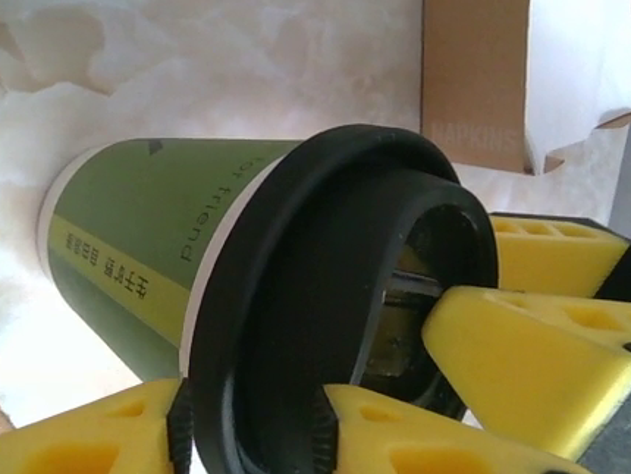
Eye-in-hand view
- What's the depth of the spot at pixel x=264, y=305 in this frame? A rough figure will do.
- 0.11 m
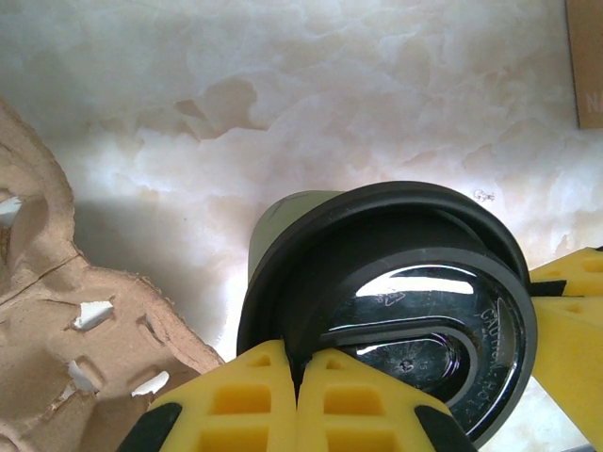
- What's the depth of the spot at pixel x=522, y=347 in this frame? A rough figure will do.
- 0.10 m
